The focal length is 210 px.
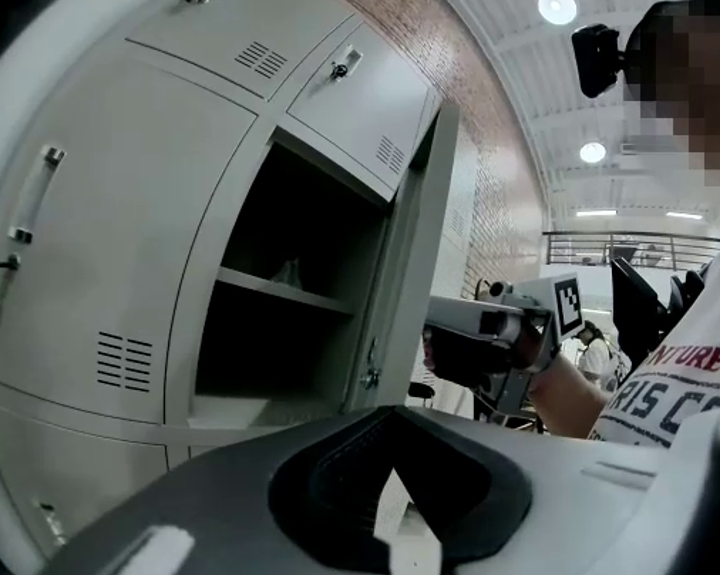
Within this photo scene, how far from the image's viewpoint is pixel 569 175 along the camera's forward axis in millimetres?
3605

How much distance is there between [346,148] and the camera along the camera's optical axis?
34.5 cm

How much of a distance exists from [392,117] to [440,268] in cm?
37.2

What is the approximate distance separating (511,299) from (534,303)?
2.3cm

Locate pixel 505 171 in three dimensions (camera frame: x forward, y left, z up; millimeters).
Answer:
(2131, -1729, 1473)

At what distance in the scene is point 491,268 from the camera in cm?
181.8

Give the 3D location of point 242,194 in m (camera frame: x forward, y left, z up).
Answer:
(0.253, 0.150, 0.119)

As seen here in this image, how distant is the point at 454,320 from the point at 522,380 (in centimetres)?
9.9

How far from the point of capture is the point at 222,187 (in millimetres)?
237

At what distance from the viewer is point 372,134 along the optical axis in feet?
1.24

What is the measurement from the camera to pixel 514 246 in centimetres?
231.7

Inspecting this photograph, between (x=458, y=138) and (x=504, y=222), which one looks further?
(x=504, y=222)

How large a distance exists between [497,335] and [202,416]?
0.35 meters

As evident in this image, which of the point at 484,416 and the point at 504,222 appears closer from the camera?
the point at 484,416

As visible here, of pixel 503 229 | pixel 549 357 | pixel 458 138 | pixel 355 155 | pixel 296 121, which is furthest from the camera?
pixel 503 229

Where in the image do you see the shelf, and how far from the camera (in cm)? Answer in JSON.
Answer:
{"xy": [286, 293], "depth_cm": 29.4}

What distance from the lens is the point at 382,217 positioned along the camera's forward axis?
0.42m

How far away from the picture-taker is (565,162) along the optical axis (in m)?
3.39
